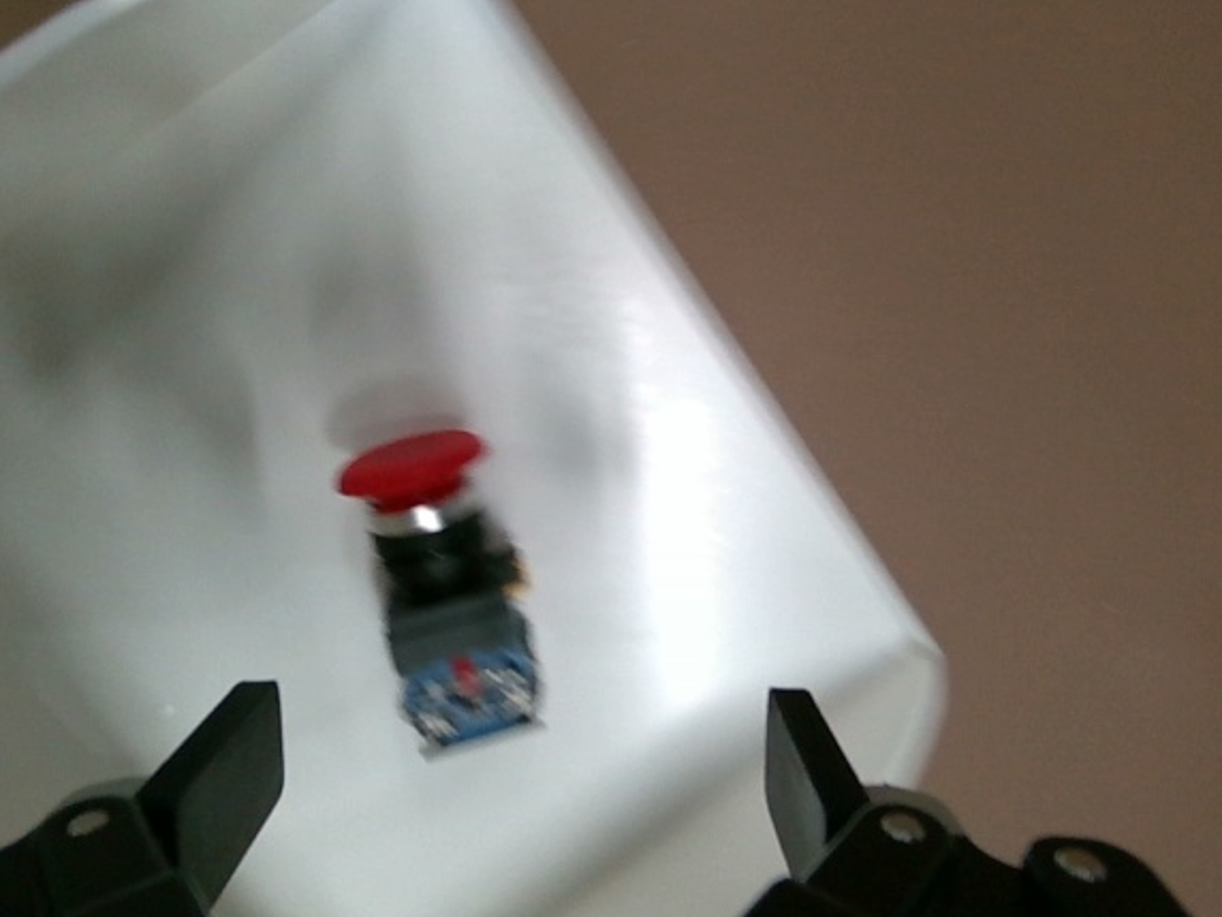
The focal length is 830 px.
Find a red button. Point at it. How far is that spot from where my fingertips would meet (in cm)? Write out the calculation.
Where the fingertips would meet: pixel (531, 708), depth ~ 16.4 cm
Red button: pixel (406, 473), depth ~ 23.9 cm
Forward = object depth - fingertip depth = 23.9 - 16.4 = 7.5 cm
Right of the fingertips ~ -4.1 cm
Down from the fingertips ~ -4.1 cm
Distance = sqrt(forward**2 + right**2 + down**2) = sqrt(7.5**2 + (-4.1)**2 + (-4.1)**2) = 9.5 cm
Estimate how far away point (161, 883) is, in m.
0.09
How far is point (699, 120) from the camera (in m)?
0.27
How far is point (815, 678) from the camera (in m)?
0.28
